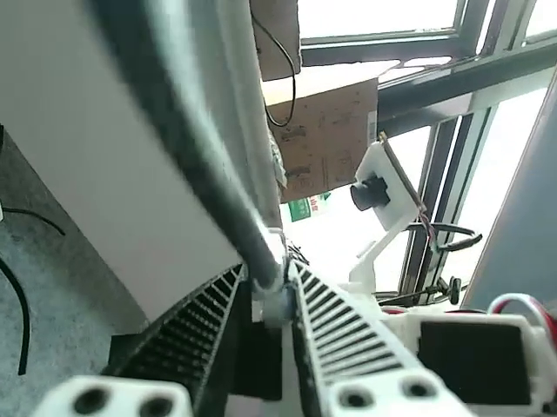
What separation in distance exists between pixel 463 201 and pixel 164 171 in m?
0.86

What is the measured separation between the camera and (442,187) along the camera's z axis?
106.2cm

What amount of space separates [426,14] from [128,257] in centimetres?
67.8

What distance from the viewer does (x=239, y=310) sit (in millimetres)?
112

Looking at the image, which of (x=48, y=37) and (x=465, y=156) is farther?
(x=465, y=156)

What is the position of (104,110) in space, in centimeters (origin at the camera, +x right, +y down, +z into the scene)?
(-19.3, -11.0, 43.9)

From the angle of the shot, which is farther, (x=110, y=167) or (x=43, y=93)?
(x=110, y=167)

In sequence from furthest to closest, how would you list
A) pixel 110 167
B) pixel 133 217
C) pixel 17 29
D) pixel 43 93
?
pixel 133 217
pixel 110 167
pixel 43 93
pixel 17 29

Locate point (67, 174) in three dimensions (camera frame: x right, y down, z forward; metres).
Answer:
(-0.260, -0.043, 0.486)

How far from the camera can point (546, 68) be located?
792mm

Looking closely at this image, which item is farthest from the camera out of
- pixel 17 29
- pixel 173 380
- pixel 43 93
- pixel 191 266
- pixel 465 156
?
pixel 465 156

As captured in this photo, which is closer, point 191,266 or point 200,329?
point 200,329

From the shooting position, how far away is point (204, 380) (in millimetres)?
81

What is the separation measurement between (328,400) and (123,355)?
4.4cm

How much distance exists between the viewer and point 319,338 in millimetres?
92

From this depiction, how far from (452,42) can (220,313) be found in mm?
804

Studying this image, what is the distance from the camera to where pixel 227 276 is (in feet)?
0.38

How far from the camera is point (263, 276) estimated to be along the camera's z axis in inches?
4.62

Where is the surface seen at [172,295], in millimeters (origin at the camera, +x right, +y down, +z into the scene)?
(-205, 169, 766)

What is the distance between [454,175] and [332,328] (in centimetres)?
102.4

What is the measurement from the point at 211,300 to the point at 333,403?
0.04 metres

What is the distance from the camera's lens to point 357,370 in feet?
0.27

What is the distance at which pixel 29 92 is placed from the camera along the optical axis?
1.309 ft
